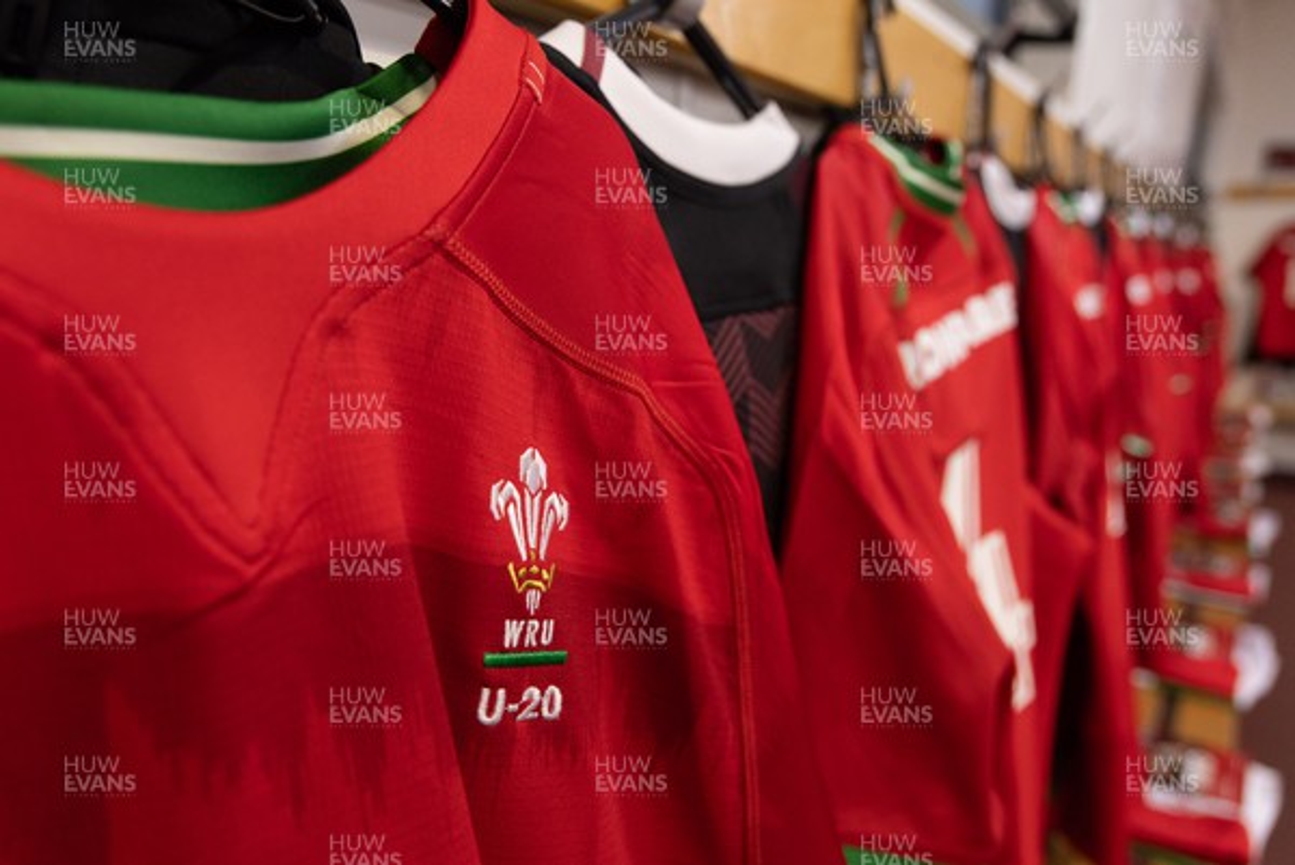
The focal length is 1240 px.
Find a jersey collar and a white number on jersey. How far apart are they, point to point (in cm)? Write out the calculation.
Jersey collar: pixel (927, 175), depth ≈ 101.0 cm
White number on jersey: pixel (989, 566), depth ≈ 106.5 cm
Gap in the image plane ≈ 33.0 cm
Depth gap = 106.5 − 101.0 = 5.5 cm
Straight-line distance = √(gap in the image plane² + depth gap²) = √(33.0² + 5.5²) = 33.5 cm
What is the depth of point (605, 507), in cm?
68.1
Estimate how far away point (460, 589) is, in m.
0.624
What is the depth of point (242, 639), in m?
0.528
